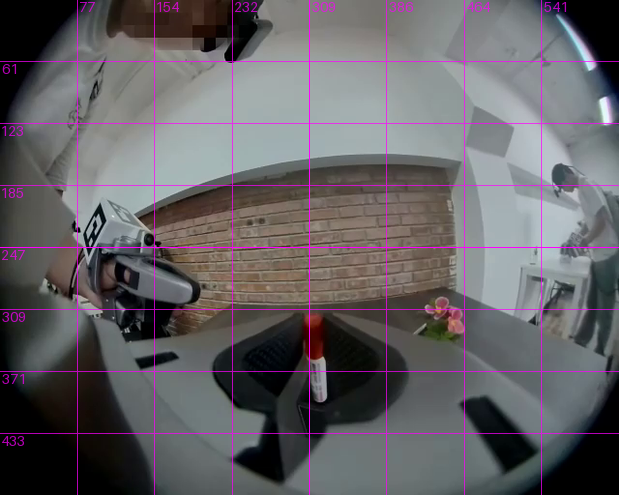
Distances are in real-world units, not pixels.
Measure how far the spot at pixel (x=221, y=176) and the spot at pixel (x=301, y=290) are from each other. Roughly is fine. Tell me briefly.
roughly 28 in
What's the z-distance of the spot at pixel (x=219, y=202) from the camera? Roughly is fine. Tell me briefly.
Close to 30 in.
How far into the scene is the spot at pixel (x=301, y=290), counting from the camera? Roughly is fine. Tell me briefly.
Around 29 in.
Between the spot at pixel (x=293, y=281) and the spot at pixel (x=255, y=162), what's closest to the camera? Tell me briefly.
the spot at pixel (x=255, y=162)
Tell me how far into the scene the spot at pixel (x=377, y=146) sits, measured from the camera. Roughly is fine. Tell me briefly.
21 in.
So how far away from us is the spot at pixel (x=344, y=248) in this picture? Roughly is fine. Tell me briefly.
27 in from the camera.
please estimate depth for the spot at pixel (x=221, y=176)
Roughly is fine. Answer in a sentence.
It's 24 in away.
